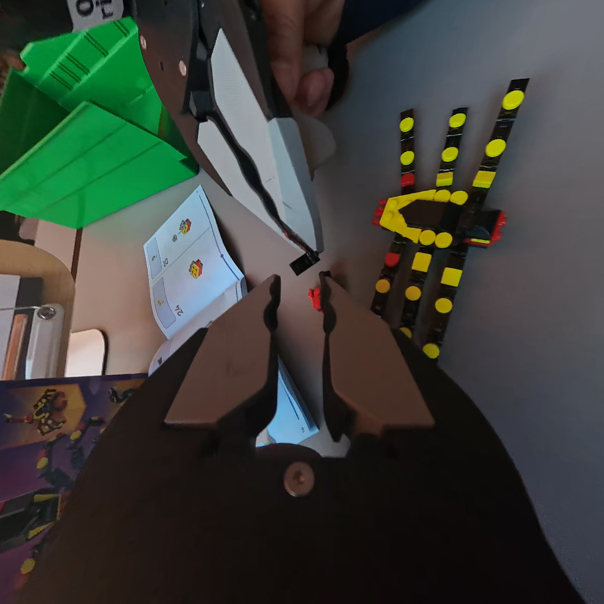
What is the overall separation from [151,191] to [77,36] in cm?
21.8

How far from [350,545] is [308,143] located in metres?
0.160

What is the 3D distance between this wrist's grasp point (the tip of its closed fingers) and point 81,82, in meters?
0.480

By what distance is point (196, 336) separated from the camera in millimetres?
90

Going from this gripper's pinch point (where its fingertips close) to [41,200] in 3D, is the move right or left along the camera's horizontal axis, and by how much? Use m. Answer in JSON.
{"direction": "left", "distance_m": 0.316}

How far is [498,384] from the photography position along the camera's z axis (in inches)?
5.02

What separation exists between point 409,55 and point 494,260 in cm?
16.7

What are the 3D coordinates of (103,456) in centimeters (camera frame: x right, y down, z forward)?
(-4.4, 3.5, 5.7)

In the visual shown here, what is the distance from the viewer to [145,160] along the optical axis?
24.9cm

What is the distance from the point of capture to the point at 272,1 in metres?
0.118

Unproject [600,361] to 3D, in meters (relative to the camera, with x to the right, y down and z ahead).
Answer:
(0.133, 0.027, 0.113)

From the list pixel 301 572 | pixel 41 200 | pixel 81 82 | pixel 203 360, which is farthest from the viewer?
pixel 81 82

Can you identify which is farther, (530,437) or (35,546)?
(35,546)

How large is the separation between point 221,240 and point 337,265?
114 mm

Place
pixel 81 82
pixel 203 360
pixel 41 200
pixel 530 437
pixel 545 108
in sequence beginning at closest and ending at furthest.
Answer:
pixel 203 360 < pixel 530 437 < pixel 545 108 < pixel 41 200 < pixel 81 82

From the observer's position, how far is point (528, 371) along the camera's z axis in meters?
0.123

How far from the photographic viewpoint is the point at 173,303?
24.4 centimetres

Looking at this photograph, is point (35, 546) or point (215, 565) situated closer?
point (215, 565)

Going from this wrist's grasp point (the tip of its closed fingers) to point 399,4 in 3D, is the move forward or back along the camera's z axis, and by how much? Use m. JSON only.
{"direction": "forward", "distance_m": 0.028}

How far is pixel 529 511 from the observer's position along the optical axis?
0.049 m

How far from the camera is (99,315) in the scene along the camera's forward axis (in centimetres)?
31.6

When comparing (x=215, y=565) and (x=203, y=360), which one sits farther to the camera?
(x=203, y=360)

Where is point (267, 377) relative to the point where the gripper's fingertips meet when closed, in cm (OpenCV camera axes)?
(-1.0, 3.7, -7.7)

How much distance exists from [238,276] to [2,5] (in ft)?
0.541

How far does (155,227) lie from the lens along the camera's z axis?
29.8 cm

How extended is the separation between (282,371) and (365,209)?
12.8 cm

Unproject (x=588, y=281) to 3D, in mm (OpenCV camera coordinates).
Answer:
(135, -10, 119)
